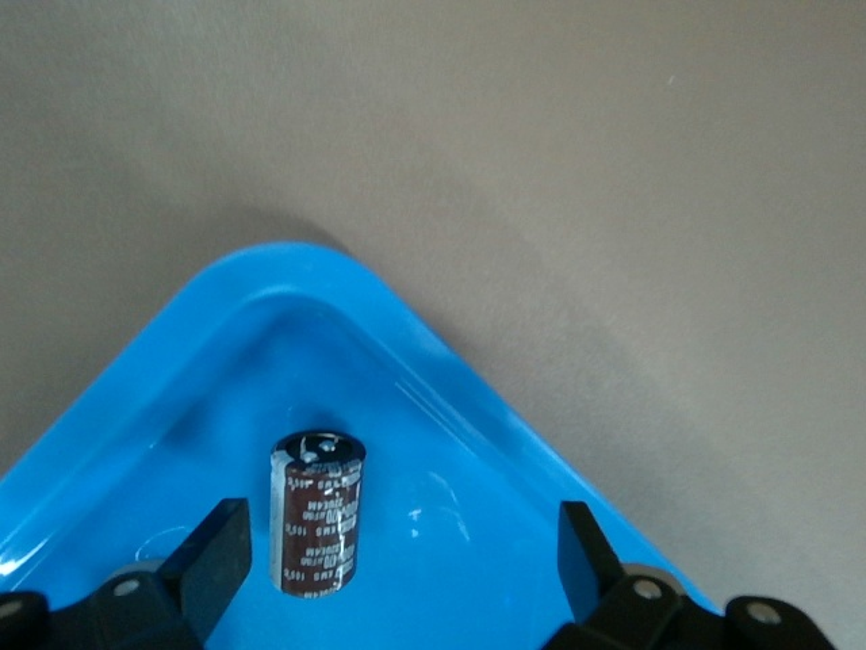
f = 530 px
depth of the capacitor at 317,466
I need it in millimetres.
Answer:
161 millimetres
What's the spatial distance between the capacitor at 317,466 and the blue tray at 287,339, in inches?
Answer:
1.7 inches
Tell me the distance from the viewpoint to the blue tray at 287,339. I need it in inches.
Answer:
6.9 inches
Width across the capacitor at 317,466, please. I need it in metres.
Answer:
0.027 metres
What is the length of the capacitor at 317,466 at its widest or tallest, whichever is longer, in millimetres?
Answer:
53 millimetres
